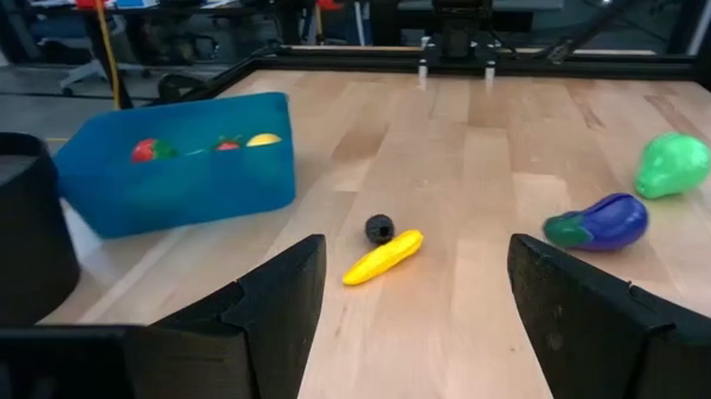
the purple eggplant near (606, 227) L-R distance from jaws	5.7 in right.
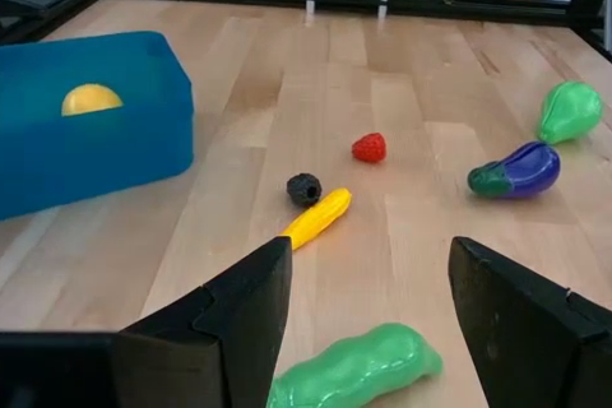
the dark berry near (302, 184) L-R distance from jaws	1.2 in left.
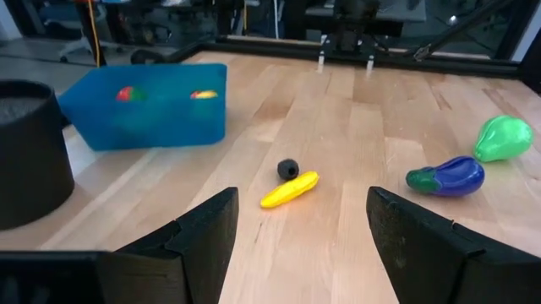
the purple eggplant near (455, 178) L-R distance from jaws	6.3 in right.
